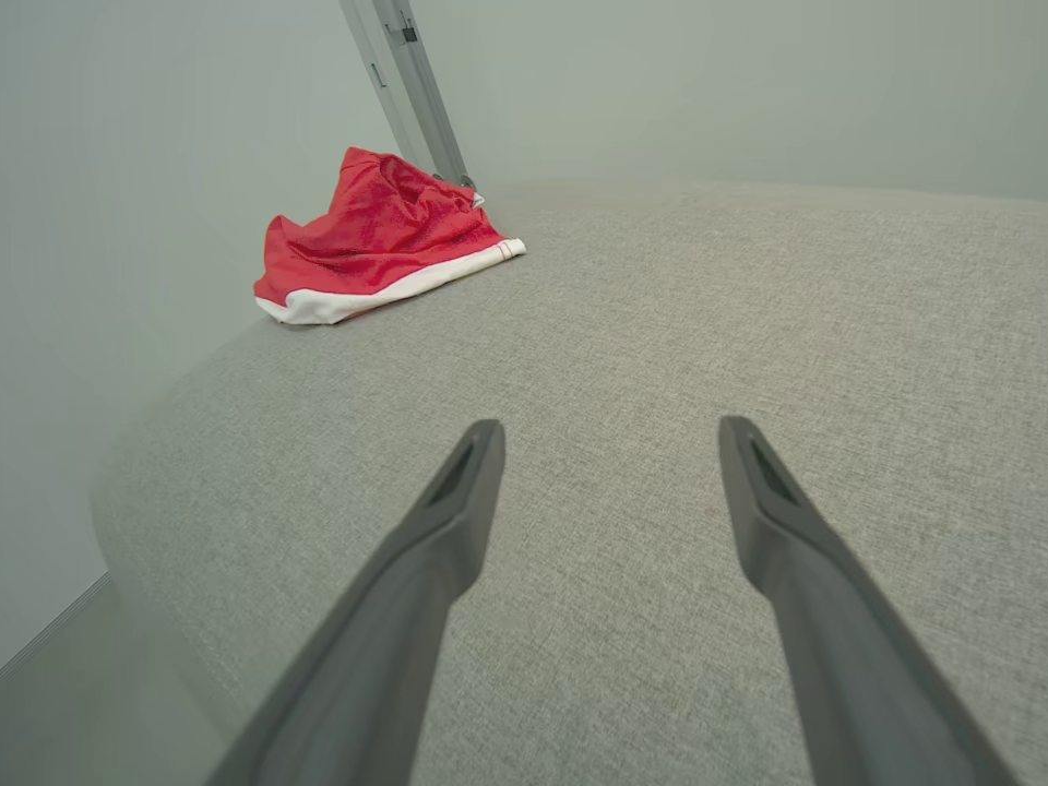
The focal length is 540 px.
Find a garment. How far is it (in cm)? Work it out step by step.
Pixel: (374, 236)
Endpoints: (264, 269), (471, 187)
Size in the image = √((471 − 264)² + (269 − 187)²) = 223 px
Actual size ≈ 18.9 cm
Distance from the camera = focal length × actual size / size in the image = 540 × 18.9 / 223 = 45.8 cm
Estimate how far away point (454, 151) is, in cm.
103.2
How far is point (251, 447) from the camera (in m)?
0.319
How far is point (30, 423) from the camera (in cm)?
57.5
